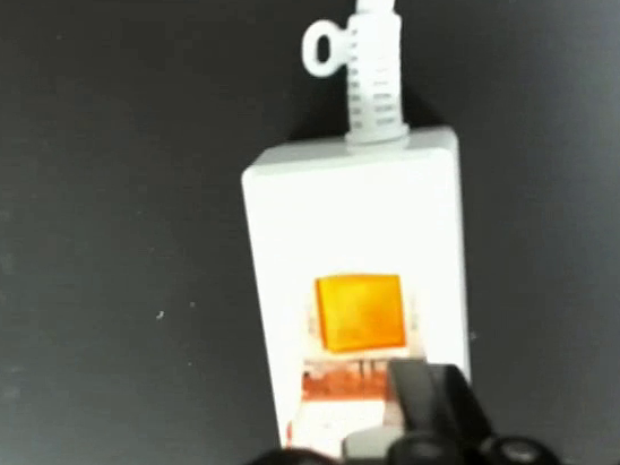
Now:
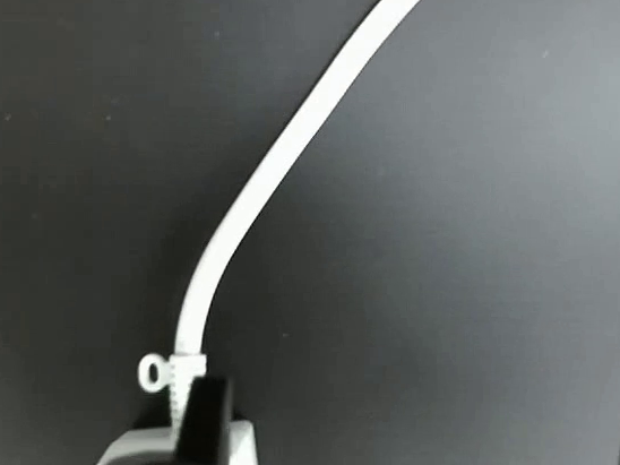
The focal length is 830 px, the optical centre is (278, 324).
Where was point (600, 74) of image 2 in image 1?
out of view
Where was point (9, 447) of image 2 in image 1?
[130, 169]
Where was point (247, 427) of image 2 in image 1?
[448, 137]
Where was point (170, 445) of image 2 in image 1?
[345, 151]
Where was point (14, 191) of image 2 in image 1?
out of view
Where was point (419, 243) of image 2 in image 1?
out of view
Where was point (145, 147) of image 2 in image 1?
out of view
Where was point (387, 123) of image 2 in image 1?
out of view
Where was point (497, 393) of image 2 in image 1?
out of view
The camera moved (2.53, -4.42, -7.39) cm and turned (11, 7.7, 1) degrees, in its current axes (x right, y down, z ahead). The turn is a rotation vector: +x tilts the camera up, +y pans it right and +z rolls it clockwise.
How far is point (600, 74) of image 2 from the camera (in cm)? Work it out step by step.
Match in image 1: out of view, so can't triangulate
Estimated depth ≈ 26.8 cm
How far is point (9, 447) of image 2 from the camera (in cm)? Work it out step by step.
Match in image 1: (130, 169)
Lens distortion: small
Without the rotation = (130, 169) rotated by (-11, -7.7, -1) degrees = (13, 332)
Disparity in y = 332 − 447 = -115 px
Pixels from centre = 332 − 324 = 8 px
Depth = (focal length × move down − pixels from centre × move ahead) ÷ disparity = (830 × (-4.42) − 8 × (-7.39)) ÷ (-115) = (-3668.6 − (-59.12)) ÷ (-115) = -3609.48 ÷ (-115) = 31.4 cm
